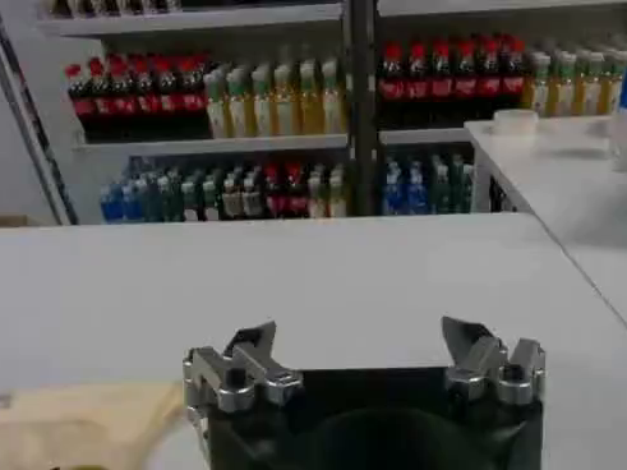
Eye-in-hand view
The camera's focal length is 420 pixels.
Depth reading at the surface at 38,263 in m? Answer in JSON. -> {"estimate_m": 0.58}
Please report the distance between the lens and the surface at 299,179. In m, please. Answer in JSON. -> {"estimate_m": 1.40}
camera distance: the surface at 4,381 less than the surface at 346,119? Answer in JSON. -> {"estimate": true}
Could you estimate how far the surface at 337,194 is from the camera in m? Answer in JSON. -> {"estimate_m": 1.41}
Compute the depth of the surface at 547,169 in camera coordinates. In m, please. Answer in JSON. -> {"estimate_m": 0.74}
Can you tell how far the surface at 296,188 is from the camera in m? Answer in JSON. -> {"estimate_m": 1.41}
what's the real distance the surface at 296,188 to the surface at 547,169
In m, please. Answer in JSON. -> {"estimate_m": 0.82}
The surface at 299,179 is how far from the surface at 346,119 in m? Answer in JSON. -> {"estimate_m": 0.25}
